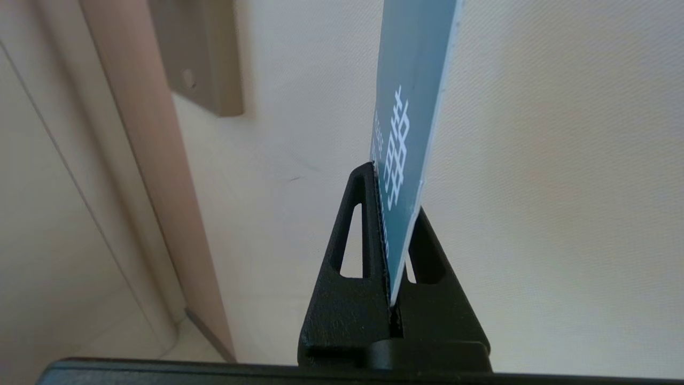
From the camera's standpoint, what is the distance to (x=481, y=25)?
14.0 cm

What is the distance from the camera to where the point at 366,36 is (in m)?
0.172

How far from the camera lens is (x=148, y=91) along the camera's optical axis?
0.489 m

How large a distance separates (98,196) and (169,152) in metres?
0.210

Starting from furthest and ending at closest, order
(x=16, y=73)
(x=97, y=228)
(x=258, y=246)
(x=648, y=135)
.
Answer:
(x=97, y=228), (x=16, y=73), (x=258, y=246), (x=648, y=135)

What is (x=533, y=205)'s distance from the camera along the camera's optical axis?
163mm

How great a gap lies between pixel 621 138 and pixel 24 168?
2.319 ft

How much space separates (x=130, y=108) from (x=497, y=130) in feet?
1.984

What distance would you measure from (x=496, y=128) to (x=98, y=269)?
0.790 m

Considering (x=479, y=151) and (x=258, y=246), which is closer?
(x=479, y=151)

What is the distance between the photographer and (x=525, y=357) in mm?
211

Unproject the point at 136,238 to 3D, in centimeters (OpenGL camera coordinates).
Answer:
(-44.2, -9.4, -72.9)

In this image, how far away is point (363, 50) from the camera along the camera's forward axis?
177 millimetres

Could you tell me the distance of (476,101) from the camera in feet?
0.512

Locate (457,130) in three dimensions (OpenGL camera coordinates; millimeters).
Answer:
(56, 31, -168)

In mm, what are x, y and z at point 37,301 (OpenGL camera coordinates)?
(-548, -192, -610)

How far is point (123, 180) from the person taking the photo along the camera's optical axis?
0.658 metres

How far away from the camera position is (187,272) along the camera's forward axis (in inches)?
31.36

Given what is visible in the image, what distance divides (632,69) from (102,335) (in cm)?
96.0

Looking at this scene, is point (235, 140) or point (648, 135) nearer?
point (648, 135)

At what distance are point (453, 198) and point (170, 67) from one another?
25.0 centimetres

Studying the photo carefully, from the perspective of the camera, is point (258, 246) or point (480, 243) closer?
point (480, 243)

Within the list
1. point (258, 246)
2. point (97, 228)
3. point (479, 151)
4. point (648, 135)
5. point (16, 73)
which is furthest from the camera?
point (97, 228)
